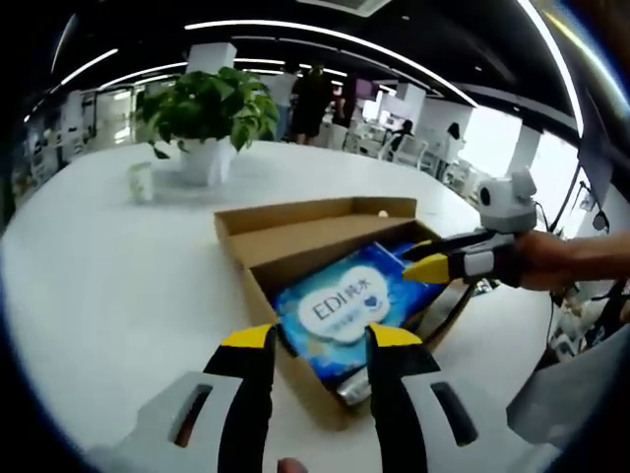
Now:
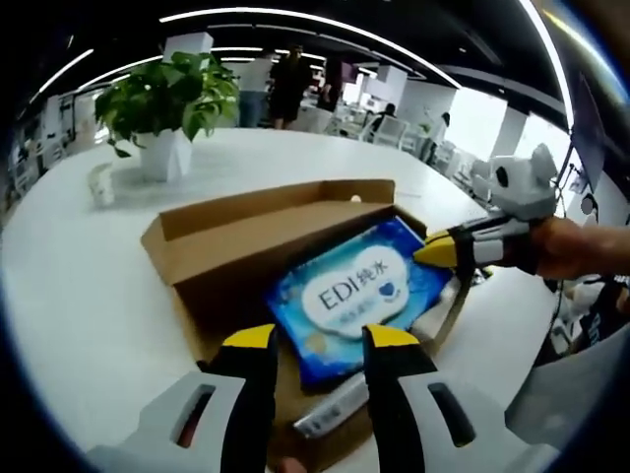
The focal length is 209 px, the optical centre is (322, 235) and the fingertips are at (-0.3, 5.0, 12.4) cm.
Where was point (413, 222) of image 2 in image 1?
[432, 234]
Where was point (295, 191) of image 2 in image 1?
[332, 204]
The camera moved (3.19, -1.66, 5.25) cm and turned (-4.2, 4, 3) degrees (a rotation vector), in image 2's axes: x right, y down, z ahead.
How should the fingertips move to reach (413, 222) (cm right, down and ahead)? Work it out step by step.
In image 1: (432, 234)
Lens distortion: small
Without the rotation = (432, 234) rotated by (4.2, -4, -3) degrees = (414, 214)
Disparity in y = 214 - 222 = -8 px, too small to triangulate
Depth by eye ≈ 27.6 cm
Right of the camera ≈ 13.0 cm
Down from the camera ≈ -1.9 cm
Offset = (right, down, depth) - fingertips = (13.0, -1.9, 27.6) - (-0.3, 5.0, 12.4) = (13.3, -6.9, 15.2) cm
Between the fingers? no
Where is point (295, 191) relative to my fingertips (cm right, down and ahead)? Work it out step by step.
In image 1: (332, 204)
Lens distortion: small
Without the rotation = (332, 204) rotated by (4.2, -4, -3) degrees = (315, 188)
Disparity in x = 315 - 295 = 20 px
Pixels from centre = 315 - 322 = -7 px
Depth = (focal length × move right - pixels from centre × move ahead) / disparity = (209 × 3.19 - (-7) × 5.25) / 20 = (666.71 - (-36.75)) / 20 = 703.46 / 20 = 35.2 cm
Right of the camera ≈ -4.6 cm
Down from the camera ≈ -7.6 cm
Offset = (right, down, depth) - fingertips = (-4.6, -7.6, 35.2) - (-0.3, 5.0, 12.4) = (-4.3, -12.6, 22.8) cm
Between the fingers? no
